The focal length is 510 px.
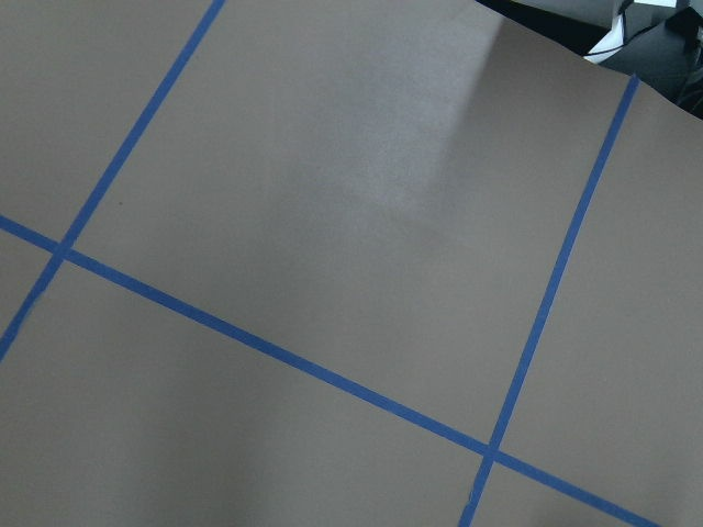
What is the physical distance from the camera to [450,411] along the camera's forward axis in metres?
0.441

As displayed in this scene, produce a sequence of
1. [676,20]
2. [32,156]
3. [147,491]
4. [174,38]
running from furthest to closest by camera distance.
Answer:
[676,20]
[174,38]
[32,156]
[147,491]

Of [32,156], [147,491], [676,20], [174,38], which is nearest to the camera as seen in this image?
[147,491]

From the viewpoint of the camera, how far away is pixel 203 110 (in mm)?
458

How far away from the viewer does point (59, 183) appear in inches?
16.88

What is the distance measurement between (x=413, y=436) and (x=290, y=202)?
23.0cm

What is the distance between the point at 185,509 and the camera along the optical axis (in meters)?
0.397

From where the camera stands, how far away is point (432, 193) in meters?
0.475

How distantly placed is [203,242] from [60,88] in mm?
186

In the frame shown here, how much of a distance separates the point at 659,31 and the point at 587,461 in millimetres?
523

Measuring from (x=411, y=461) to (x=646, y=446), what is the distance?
0.220m

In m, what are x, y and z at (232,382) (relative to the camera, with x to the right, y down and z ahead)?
(-0.100, 0.100, 0.419)

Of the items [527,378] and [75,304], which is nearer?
[75,304]

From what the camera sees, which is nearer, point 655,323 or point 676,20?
point 655,323

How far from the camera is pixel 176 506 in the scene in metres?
0.396

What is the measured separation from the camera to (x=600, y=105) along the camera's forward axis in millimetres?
516

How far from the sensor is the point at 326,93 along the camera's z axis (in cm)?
47.8

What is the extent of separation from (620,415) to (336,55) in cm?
42.6

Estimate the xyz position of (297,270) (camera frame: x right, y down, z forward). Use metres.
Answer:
(-0.049, 0.008, 0.444)

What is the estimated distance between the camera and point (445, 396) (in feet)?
1.451

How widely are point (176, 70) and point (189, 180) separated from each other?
0.346ft

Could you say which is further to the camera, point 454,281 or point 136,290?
point 454,281

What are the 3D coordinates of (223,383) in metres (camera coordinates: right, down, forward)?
(-0.106, 0.100, 0.418)
